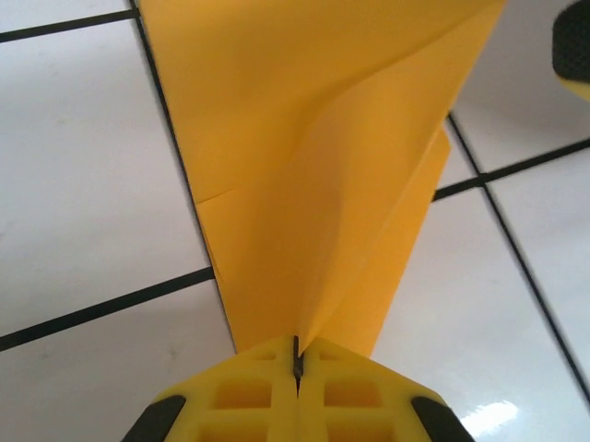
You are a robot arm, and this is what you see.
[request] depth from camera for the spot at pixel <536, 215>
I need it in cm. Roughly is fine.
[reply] 13 cm
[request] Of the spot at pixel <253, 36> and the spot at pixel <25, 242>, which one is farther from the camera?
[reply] the spot at pixel <253, 36>
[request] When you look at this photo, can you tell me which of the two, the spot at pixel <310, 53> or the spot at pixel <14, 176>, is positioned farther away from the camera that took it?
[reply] the spot at pixel <310, 53>
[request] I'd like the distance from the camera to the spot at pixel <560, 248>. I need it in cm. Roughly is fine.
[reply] 13 cm
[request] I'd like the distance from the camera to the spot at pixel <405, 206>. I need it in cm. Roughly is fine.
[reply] 13 cm
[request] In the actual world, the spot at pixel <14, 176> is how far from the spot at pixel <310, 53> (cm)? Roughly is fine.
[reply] 11 cm
